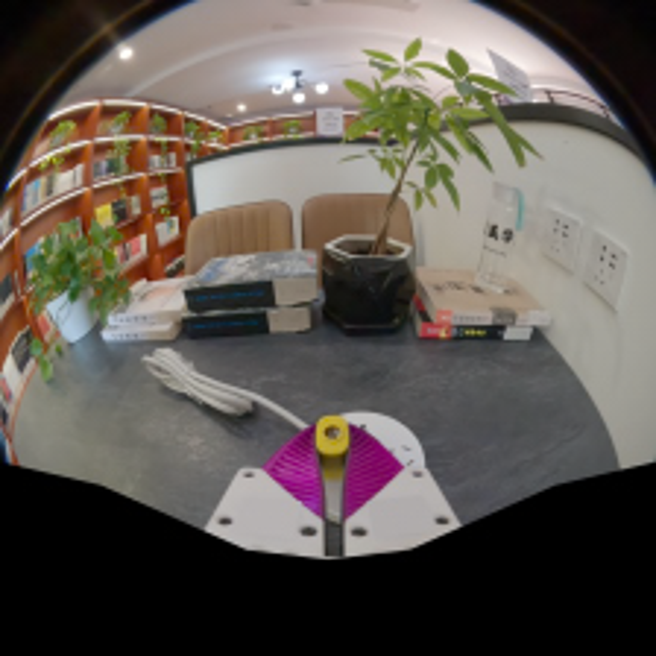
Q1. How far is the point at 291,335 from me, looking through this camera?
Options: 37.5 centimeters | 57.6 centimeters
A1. 37.5 centimeters

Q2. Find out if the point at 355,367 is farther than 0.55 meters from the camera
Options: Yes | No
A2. No

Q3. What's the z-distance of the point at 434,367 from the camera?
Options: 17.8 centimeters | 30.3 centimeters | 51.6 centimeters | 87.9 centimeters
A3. 30.3 centimeters

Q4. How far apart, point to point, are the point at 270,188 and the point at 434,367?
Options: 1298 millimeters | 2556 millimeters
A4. 1298 millimeters

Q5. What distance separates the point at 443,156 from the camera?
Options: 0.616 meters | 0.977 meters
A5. 0.616 meters

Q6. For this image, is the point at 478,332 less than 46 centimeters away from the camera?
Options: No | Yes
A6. Yes

